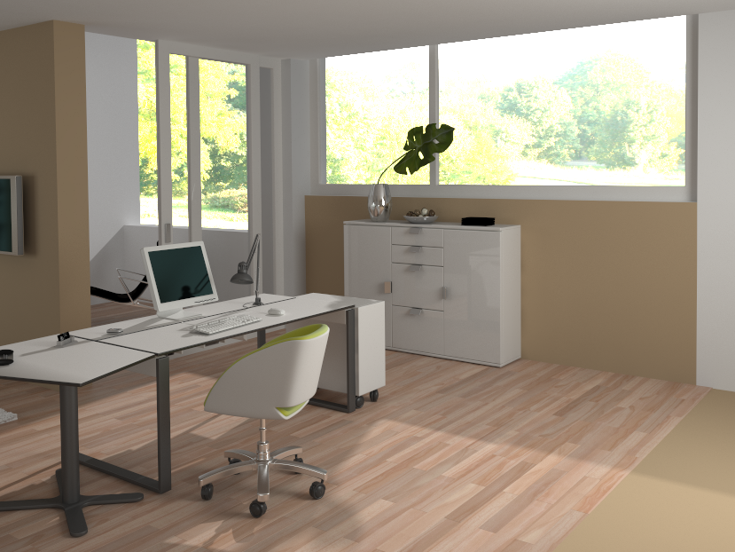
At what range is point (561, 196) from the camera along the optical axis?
20.4 ft

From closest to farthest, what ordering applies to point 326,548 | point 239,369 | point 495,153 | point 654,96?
point 326,548 < point 239,369 < point 654,96 < point 495,153

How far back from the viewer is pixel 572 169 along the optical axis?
20.3 feet

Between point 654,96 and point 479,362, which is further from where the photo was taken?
point 479,362

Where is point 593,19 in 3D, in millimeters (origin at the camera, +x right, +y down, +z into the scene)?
(1632, -1848, 5522)

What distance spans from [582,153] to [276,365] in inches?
139

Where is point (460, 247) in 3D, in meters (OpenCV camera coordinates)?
(0.74, -0.23, 6.28)

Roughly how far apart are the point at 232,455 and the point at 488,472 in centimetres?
132

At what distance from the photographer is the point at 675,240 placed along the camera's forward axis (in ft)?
18.7

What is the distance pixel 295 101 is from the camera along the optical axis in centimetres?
742

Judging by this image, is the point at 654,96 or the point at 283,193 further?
the point at 283,193

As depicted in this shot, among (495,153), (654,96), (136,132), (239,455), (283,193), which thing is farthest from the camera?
(136,132)

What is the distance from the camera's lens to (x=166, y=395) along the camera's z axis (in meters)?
3.85

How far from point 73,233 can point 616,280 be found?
4026mm

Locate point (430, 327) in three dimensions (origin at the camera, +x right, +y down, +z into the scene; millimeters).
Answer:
(517, 413, 6541)

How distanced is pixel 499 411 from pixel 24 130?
3887 millimetres

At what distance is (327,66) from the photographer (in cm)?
743

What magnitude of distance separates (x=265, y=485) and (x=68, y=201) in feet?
9.42

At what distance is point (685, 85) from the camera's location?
5.59 m

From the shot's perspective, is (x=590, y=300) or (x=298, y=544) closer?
(x=298, y=544)

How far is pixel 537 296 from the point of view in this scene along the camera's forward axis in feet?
20.9

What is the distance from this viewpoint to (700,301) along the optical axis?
5.65 m

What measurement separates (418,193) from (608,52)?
201 centimetres
